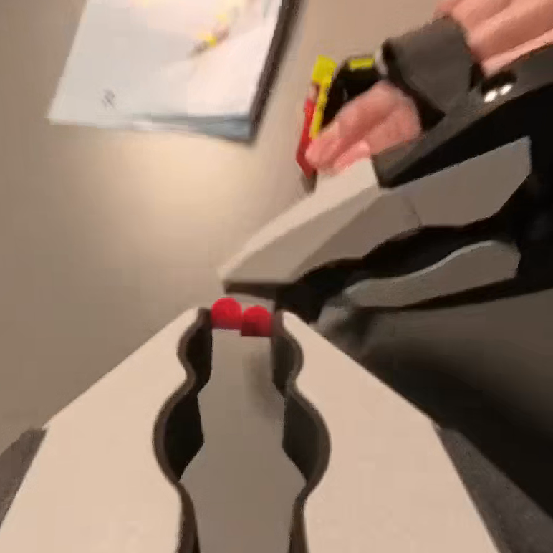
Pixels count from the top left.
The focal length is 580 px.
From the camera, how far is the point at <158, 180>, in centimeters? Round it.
27 centimeters

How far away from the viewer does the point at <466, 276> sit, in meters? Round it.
0.21 meters

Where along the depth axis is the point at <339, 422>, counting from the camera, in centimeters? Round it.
10 centimeters

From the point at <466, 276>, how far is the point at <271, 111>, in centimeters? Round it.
13 centimeters

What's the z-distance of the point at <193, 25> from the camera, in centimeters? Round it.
31 centimeters

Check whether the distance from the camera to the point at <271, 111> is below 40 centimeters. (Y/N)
Y

